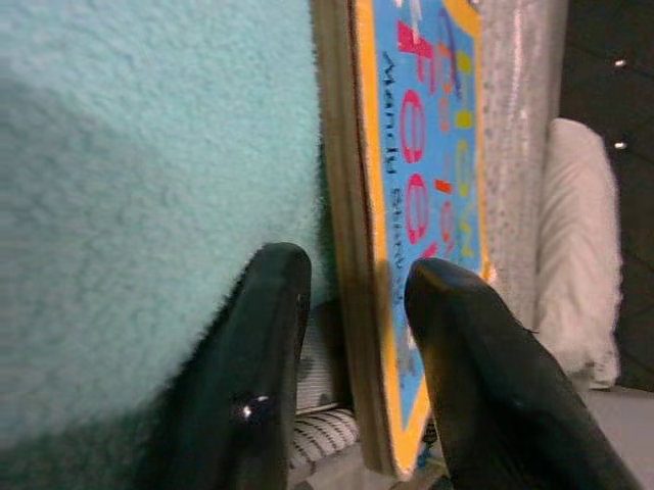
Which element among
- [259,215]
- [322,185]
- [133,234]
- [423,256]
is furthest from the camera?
[423,256]

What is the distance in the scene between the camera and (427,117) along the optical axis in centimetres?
14.8

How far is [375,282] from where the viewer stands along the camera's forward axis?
0.11 meters

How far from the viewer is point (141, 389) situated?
0.199 feet

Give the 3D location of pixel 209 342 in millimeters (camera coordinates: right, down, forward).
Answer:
(-20, 16, 69)

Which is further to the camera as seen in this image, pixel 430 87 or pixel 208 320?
pixel 430 87

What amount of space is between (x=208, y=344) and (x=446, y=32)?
16.2 centimetres

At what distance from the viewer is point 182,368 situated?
0.214 ft

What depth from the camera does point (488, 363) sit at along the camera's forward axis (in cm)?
6.2

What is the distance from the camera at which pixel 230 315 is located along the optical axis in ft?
0.22

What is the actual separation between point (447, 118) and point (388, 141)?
2.81 inches

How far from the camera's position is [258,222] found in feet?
0.28

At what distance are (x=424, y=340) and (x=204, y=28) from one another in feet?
0.24

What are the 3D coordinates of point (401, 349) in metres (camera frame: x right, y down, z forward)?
(0.020, 0.031, 0.123)

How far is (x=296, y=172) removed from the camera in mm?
101

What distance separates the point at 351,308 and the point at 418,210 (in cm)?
4.4

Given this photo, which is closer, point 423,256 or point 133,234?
point 133,234

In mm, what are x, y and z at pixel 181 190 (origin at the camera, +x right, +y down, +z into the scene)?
(-23, -8, 64)

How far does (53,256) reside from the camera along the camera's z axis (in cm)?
5.3

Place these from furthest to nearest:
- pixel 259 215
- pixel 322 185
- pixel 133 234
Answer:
pixel 322 185, pixel 259 215, pixel 133 234

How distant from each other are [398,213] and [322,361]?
0.159 ft

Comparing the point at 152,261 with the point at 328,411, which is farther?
the point at 328,411
